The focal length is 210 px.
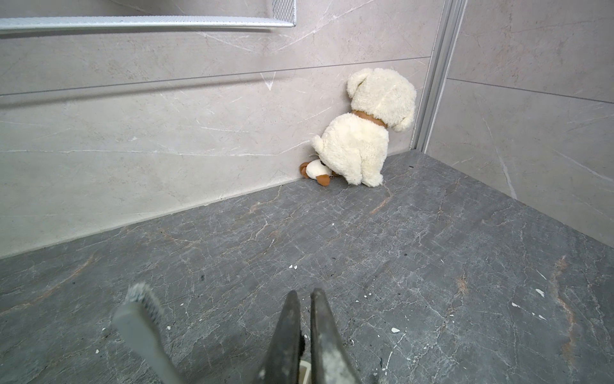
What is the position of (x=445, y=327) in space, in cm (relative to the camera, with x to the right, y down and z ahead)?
(16.3, 15.8, 25.2)

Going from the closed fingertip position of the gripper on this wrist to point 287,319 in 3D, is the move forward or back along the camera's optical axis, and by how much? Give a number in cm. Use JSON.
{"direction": "back", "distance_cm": 2.0}

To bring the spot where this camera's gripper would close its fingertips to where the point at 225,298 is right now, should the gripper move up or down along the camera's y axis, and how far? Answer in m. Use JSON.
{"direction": "down", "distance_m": 0.093}

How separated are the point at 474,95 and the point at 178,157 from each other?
2.240ft

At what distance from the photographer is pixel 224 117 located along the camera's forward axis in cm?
42.5

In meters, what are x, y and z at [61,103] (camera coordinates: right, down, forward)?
(-0.371, -0.113, 0.324)

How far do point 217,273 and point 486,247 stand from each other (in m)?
0.42

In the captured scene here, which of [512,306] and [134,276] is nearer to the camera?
[512,306]

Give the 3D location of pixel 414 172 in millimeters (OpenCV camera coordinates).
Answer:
(269, -27, 536)

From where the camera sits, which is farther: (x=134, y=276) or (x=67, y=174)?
(x=67, y=174)

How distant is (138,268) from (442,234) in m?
0.49

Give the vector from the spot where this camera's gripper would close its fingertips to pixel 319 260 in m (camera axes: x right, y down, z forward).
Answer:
(0.020, 0.060, 0.238)

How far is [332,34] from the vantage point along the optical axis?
436 mm

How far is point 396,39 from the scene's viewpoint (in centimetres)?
49.9

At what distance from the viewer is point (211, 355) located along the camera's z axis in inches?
9.28

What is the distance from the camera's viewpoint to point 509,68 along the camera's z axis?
0.45 meters

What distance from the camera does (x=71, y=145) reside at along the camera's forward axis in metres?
0.35

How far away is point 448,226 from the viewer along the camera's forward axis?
1.260 feet

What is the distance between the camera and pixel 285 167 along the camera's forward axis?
1.746 feet

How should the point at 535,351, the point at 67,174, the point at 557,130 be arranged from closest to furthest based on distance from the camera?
the point at 535,351
the point at 67,174
the point at 557,130

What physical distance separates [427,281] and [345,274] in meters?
0.11

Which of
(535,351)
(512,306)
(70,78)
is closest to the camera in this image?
(535,351)

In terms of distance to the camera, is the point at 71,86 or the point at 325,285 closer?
the point at 325,285

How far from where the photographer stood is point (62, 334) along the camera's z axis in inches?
10.10

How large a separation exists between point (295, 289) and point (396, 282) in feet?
0.46

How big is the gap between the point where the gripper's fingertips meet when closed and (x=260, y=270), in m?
0.24

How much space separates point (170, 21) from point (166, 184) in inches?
11.48
